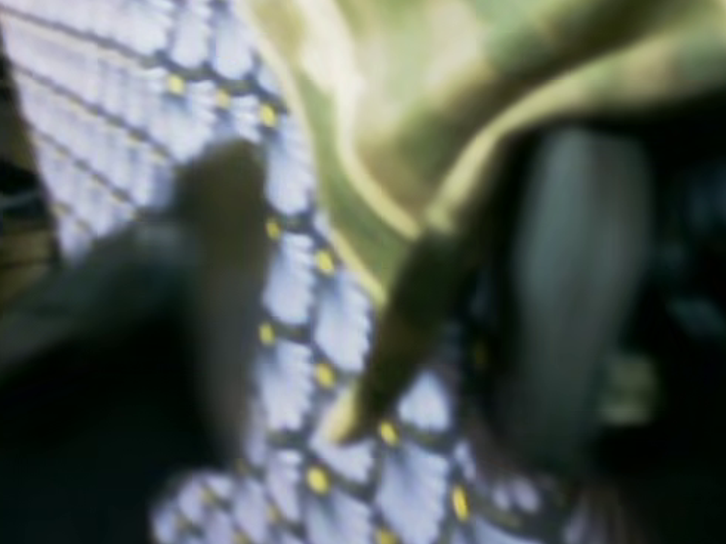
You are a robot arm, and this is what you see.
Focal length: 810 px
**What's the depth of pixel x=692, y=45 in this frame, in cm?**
8.7 cm

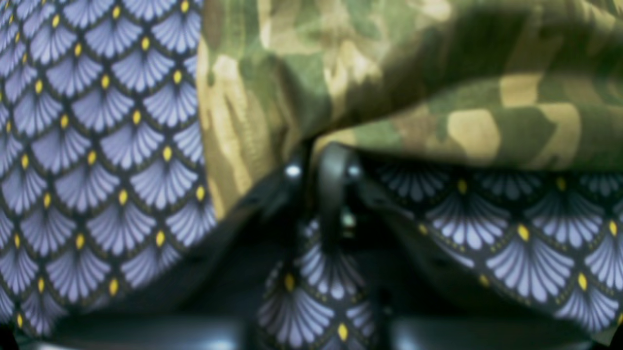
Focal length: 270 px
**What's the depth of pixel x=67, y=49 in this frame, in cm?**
17.0 cm

